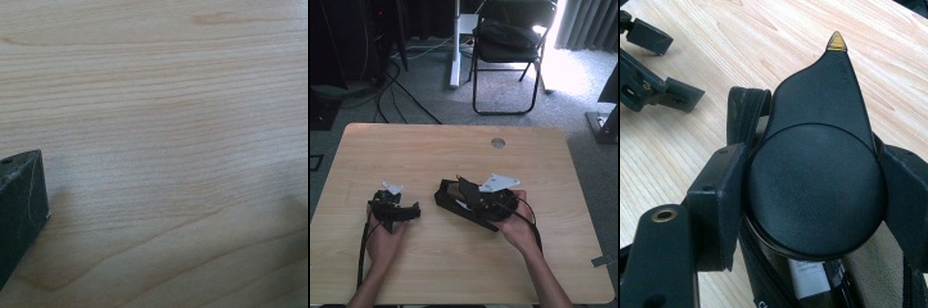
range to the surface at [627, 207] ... 21.0 cm
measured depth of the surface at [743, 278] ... 18.5 cm
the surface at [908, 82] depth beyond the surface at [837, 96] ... 19.6 cm
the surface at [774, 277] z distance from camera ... 11.5 cm
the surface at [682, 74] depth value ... 29.5 cm
